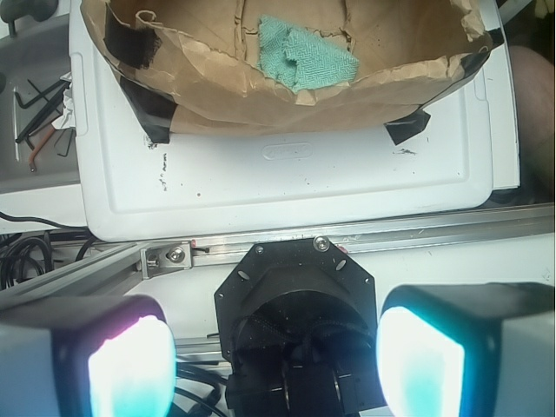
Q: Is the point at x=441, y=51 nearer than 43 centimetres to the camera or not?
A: yes
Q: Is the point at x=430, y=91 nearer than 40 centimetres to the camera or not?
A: yes
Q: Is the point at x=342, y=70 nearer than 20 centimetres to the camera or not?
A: no
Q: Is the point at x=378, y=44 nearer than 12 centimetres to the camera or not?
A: no
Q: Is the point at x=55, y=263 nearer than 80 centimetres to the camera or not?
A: yes
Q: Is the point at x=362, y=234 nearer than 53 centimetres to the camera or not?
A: yes
